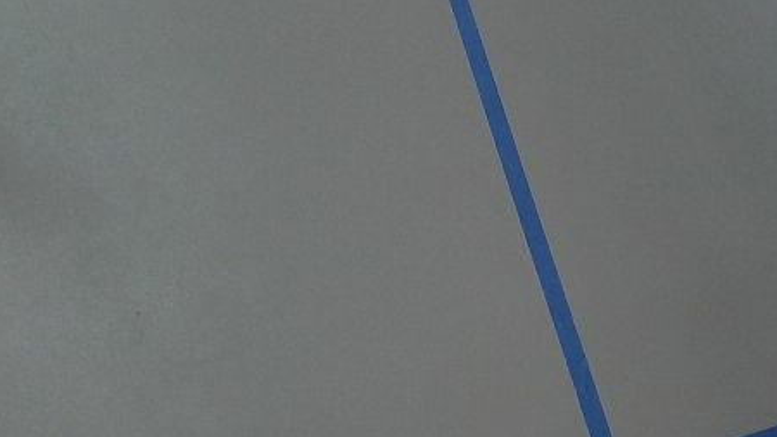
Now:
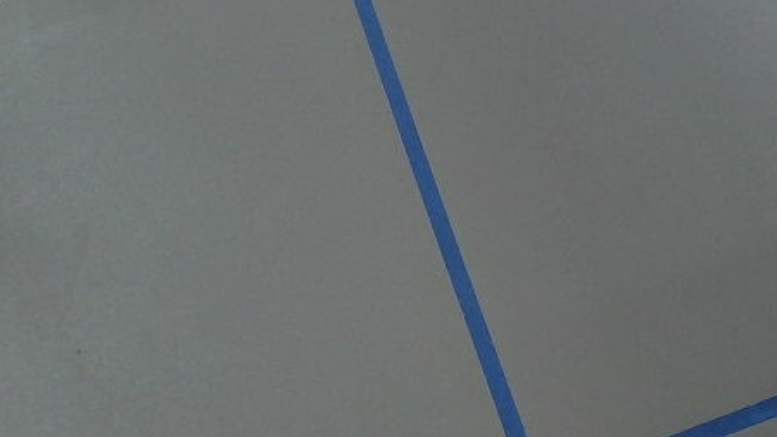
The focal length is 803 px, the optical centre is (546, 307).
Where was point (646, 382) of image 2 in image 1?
[737, 372]
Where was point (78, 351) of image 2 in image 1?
[136, 312]
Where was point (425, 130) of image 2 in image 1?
[507, 92]
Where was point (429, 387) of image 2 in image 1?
[505, 367]
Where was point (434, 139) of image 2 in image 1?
[516, 101]
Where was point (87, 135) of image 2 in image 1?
[147, 84]
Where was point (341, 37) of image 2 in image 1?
out of view
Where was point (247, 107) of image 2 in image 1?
[318, 60]
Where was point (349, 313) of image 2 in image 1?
[422, 285]
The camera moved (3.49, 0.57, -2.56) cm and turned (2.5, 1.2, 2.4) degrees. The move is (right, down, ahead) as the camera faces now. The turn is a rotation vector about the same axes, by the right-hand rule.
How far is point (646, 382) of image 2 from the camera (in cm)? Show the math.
Same point in image 1: (737, 372)
Lens distortion: small
Without the rotation = (737, 372) rotated by (-2.5, -1.2, -2.4) degrees = (723, 399)
Disparity in x = 723 − 646 = 77 px
Pixels from centre = 723 − 546 = 177 px
Depth = (focal length × move right − pixels from centre × move ahead) / disparity = (803 × 3.49 − 177 × (-2.56)) / 77 = (2802.47 − (-453.12)) / 77 = 3255.59 / 77 = 42.3 cm
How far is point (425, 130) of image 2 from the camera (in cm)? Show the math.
Same point in image 1: (507, 92)
Lens distortion: small
Without the rotation = (507, 92) rotated by (-2.5, -1.2, -2.4) degrees = (482, 131)
Disparity in x = 482 − 425 = 57 px
Pixels from centre = 482 − 546 = -64 px
Depth = (focal length × move right − pixels from centre × move ahead) / disparity = (803 × 3.49 − (-64) × (-2.56)) / 57 = (2802.47 − 163.84) / 57 = 2638.63 / 57 = 46.3 cm
